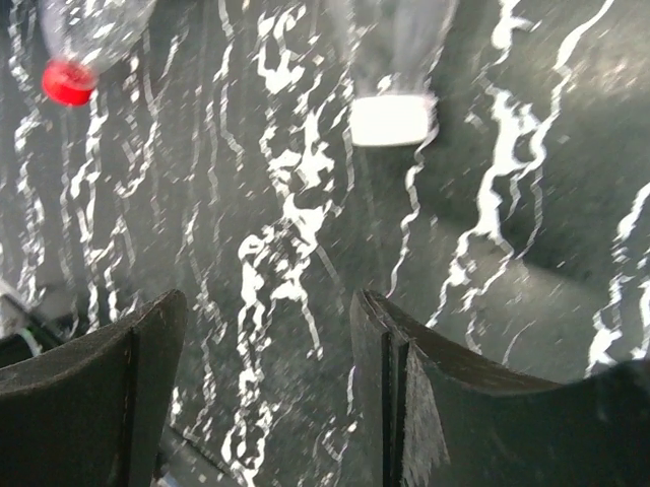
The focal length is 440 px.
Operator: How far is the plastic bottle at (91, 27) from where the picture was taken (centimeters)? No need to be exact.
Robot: ~27 cm
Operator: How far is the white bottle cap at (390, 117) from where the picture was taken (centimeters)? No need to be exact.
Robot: ~18 cm
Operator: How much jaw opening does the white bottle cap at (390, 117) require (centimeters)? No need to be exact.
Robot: ~2 cm
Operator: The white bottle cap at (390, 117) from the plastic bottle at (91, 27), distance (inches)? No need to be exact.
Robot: ~8 in
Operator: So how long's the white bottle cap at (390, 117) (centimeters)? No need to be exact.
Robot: ~3 cm
